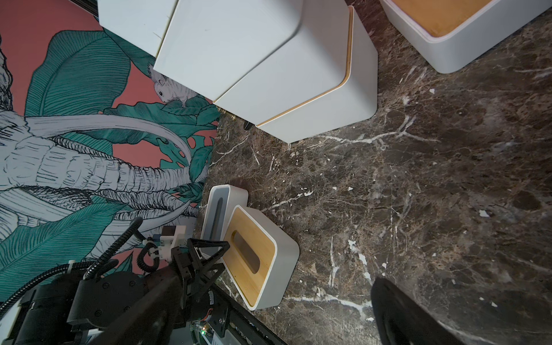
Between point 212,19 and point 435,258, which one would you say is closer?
point 212,19

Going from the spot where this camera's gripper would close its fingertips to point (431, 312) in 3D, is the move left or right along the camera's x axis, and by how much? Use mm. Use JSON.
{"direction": "right", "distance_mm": 172}

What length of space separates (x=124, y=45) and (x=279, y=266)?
86.7 cm

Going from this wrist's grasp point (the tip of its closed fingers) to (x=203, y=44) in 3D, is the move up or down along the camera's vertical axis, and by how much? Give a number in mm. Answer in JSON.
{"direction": "up", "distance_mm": 186}

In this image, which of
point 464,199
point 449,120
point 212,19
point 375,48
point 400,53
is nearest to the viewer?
point 212,19

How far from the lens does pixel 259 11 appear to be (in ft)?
0.555

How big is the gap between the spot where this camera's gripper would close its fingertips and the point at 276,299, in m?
0.303

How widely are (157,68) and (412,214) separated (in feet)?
1.254

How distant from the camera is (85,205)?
1.974ft

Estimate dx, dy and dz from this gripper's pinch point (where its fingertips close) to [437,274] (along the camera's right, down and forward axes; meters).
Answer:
(0.182, 0.050, 0.119)

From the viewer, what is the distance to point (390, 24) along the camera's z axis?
330 millimetres

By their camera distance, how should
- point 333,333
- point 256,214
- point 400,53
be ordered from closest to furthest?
1. point 333,333
2. point 400,53
3. point 256,214

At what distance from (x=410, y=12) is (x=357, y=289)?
35.1 centimetres

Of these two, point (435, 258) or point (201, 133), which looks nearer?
point (435, 258)

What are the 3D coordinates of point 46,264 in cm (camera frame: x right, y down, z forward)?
(-64.2, 22.9, 54.4)

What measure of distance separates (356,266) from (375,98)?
24.2 cm

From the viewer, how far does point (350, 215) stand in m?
0.303

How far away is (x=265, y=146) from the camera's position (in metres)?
0.526

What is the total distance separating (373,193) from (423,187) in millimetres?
59

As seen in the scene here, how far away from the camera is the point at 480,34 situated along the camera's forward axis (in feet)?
0.683

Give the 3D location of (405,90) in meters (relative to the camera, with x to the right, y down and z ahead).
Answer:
(0.196, -0.120, 0.285)

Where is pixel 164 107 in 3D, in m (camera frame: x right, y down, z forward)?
(-0.427, -0.256, 0.760)

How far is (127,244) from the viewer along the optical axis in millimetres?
664

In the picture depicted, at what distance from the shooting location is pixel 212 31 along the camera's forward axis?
19.3cm

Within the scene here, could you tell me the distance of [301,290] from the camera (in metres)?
0.338

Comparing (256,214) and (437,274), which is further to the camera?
(256,214)

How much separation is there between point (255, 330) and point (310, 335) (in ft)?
0.473
